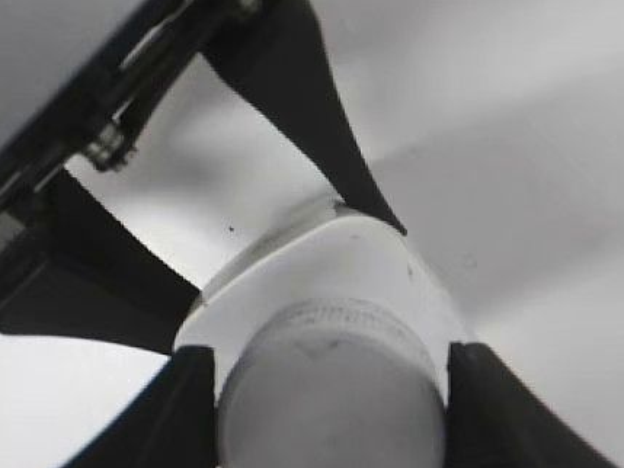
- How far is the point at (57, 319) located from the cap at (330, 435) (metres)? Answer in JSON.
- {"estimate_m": 0.066}
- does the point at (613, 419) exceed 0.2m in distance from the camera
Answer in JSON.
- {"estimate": true}
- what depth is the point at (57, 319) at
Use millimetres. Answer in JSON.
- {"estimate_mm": 150}
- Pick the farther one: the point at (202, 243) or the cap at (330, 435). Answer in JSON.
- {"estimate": "point at (202, 243)"}
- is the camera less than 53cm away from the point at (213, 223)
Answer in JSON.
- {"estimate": true}
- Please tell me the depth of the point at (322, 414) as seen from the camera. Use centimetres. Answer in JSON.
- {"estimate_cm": 11.7}
